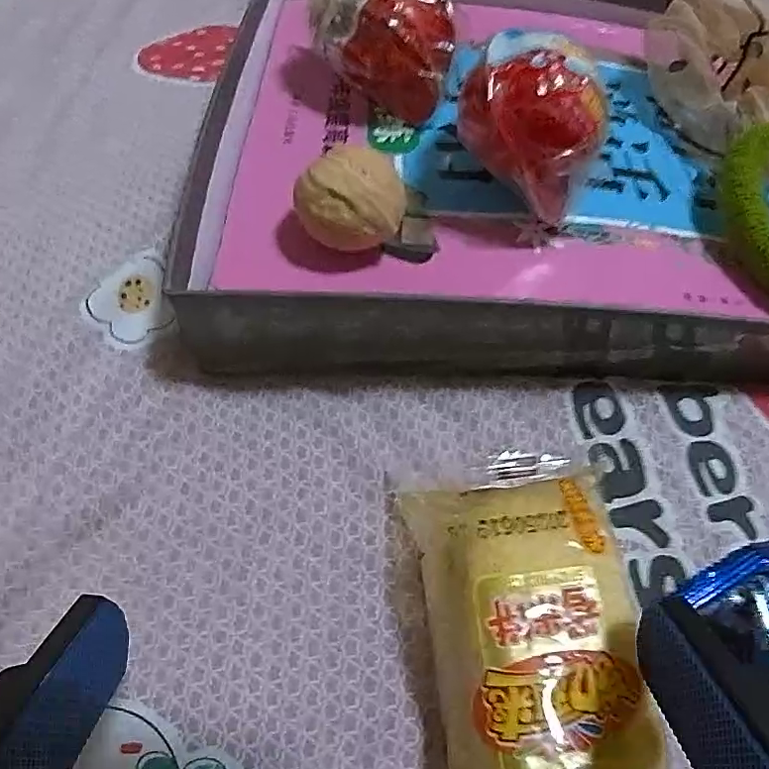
For someone opposite the camera, to bring the yellow snack packet seen at (542, 671) closer to the walnut seen at (349, 201), should I say move it to your right or left? Answer in JSON.
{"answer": "right"}
Which direction of camera yaw, left or right, would bring the grey box lid seen at (555, 338) closer to the middle of the image? Answer in JSON.
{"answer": "right"}
Tap the grey box lid seen at (555, 338) on its left side, camera view. Does the grey box lid seen at (555, 338) end up closer or farther, relative to the walnut seen at (349, 201)? Answer in JSON.
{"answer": "farther"}
After mirroring the image left-to-right, would the yellow snack packet seen at (542, 671) sit to the left or right of the beige pouch seen at (724, 61)? Answer in JSON.
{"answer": "right"}
Stitching this image onto the right end of a panorama, would the beige pouch seen at (724, 61) sit nearer the stitch line than the far edge? Answer in JSON.
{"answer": "no"}
